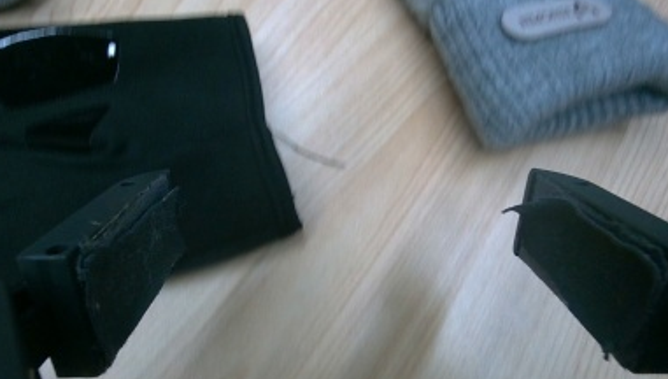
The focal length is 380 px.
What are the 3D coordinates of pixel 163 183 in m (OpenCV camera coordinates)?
(-0.040, -0.001, 0.089)

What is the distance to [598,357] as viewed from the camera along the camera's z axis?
0.12 m

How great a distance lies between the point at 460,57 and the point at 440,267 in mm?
76

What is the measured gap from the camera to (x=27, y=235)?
0.353 feet

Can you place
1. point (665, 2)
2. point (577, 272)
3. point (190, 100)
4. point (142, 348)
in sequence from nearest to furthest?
point (577, 272) → point (142, 348) → point (190, 100) → point (665, 2)

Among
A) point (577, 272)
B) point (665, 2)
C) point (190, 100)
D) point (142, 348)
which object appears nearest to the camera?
point (577, 272)

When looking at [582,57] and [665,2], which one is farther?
[665,2]

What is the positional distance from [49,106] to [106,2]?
2.45 inches

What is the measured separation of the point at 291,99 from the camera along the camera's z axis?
0.494 feet

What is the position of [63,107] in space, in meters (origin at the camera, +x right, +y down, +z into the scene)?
(-0.095, -0.029, 0.131)

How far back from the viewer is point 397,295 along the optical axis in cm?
12.3

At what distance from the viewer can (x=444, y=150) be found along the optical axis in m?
0.15

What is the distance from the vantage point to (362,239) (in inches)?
5.11

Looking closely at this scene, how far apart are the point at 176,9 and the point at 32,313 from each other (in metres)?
0.15

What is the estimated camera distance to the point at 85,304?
0.195ft

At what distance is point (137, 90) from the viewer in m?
0.13

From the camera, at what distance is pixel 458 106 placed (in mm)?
157

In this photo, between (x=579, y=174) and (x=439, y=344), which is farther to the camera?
(x=579, y=174)

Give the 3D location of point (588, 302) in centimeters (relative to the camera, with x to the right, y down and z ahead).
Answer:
(4.9, 2.2, 7.4)

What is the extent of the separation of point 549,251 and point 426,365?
2.14 inches

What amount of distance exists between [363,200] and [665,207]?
0.376 ft

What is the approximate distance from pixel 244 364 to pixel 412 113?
0.11 meters
